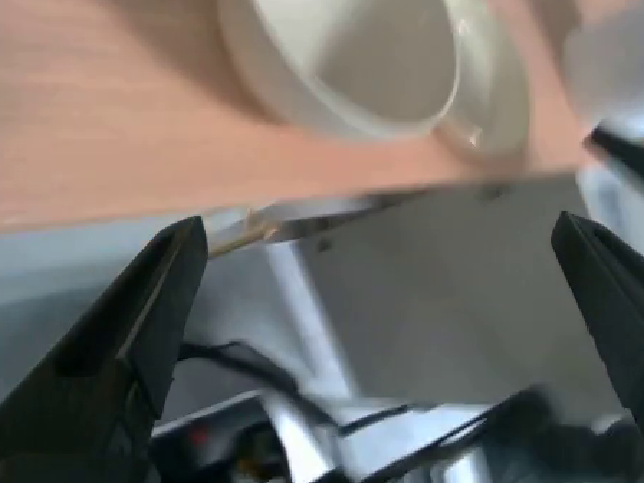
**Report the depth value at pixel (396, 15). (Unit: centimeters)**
28.5 centimeters.

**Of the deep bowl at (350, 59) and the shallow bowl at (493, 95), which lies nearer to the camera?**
The deep bowl.

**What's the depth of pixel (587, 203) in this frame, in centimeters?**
56.2 centimeters.

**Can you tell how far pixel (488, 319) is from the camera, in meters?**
0.721 meters.

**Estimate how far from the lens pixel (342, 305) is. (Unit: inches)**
39.2 inches.

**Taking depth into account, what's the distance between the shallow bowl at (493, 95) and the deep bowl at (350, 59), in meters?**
0.196 meters.

